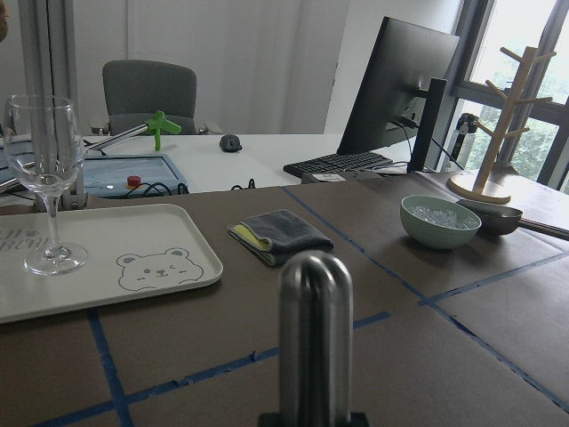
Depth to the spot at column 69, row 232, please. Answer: 57.4 cm.
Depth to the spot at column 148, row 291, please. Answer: 46.9 cm.
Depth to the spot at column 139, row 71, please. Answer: 197.2 cm.
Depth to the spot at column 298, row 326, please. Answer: 10.7 cm.
